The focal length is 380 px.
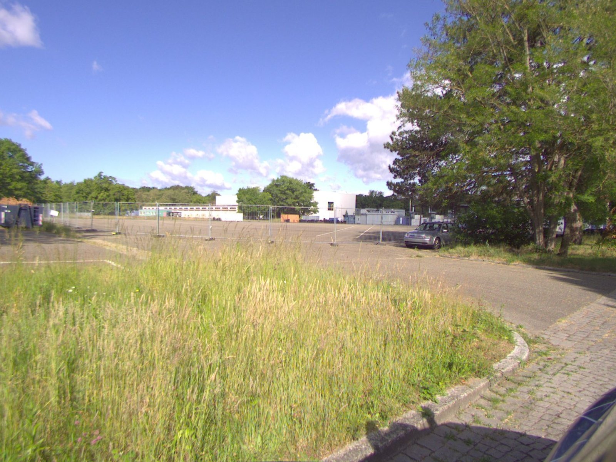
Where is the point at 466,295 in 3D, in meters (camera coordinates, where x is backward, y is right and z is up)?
(-8.06, 3.25, -1.27)

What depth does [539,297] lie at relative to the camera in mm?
8168

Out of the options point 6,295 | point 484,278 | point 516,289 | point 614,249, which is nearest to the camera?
point 6,295

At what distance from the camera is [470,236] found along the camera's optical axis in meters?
18.4

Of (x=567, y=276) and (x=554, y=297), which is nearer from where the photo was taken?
(x=554, y=297)

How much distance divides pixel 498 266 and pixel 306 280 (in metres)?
9.28

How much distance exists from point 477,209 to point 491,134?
384 centimetres

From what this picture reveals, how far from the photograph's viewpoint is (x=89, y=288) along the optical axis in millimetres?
4673

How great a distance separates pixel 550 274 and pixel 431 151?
529 inches

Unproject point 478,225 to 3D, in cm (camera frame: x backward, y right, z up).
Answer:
(-1846, 797, 24)

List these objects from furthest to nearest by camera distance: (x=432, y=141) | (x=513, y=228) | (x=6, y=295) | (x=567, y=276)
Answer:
(x=432, y=141) → (x=513, y=228) → (x=567, y=276) → (x=6, y=295)

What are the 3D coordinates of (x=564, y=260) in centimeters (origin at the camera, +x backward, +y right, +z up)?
(-1411, 905, -99)

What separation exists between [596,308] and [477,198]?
46.9 ft

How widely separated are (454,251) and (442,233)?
3.47 meters

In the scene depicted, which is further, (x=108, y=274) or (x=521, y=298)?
(x=521, y=298)

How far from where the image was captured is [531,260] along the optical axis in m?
14.6

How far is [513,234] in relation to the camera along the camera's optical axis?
18082mm

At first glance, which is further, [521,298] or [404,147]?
[404,147]

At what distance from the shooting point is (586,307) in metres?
7.49

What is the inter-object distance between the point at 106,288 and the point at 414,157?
21957 mm

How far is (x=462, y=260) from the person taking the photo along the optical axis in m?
15.4

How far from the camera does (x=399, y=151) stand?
24530mm

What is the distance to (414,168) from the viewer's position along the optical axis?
24.5 meters
